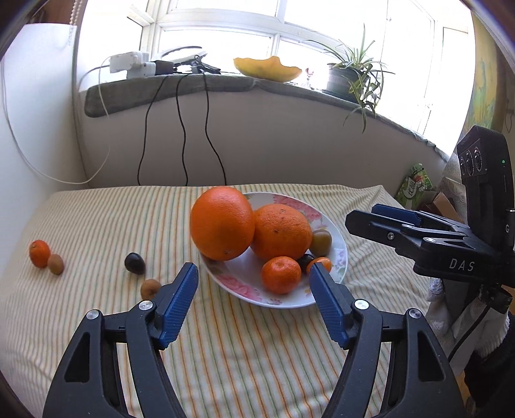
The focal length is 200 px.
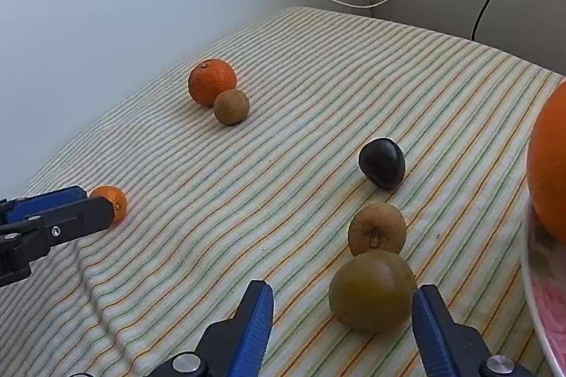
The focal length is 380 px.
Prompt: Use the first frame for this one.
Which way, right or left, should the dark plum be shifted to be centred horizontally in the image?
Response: right

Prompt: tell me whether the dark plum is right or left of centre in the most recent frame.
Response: right

